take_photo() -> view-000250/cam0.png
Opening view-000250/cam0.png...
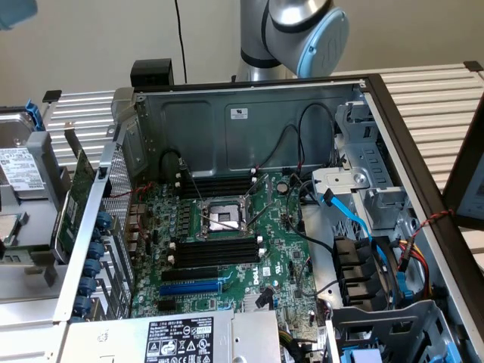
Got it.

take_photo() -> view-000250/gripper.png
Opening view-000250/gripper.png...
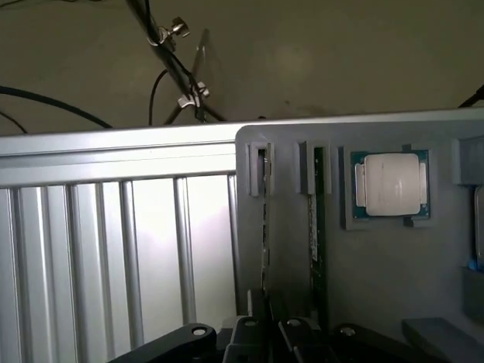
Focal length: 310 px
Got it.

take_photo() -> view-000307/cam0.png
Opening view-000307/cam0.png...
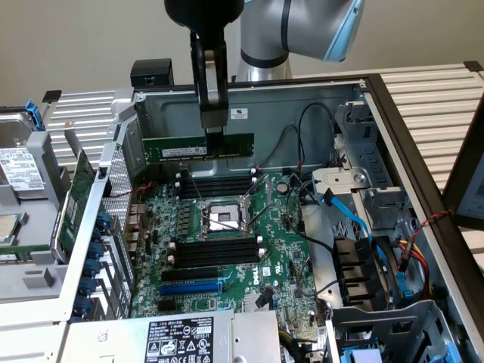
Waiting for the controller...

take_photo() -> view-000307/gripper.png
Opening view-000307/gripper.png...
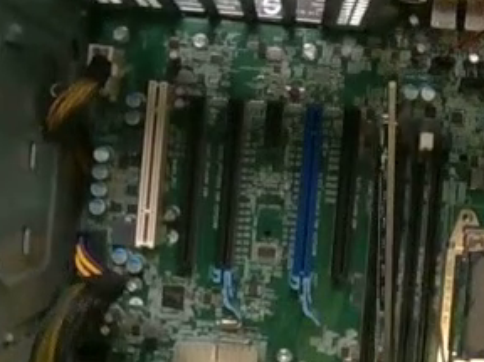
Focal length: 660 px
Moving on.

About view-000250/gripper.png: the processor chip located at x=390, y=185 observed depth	8.0 inches
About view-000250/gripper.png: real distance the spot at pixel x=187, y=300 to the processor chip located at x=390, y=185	6.5 inches
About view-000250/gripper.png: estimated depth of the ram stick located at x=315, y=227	8.0 inches
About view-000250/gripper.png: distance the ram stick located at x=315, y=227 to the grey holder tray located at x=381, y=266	2.4 inches
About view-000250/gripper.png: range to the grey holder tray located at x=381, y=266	8.6 inches
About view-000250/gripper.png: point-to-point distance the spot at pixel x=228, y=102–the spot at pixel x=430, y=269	37.9 inches
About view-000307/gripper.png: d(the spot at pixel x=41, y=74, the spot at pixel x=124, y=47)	2.5 inches
